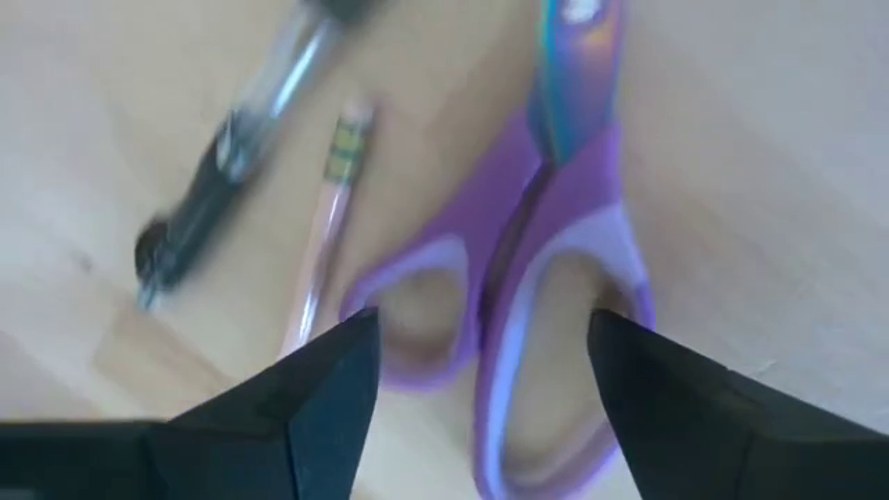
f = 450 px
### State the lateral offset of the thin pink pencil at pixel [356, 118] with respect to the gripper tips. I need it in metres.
left by 0.030 m

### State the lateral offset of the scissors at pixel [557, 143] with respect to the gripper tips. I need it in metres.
right by 0.013 m

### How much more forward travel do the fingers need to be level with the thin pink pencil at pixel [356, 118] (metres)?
roughly 0.009 m

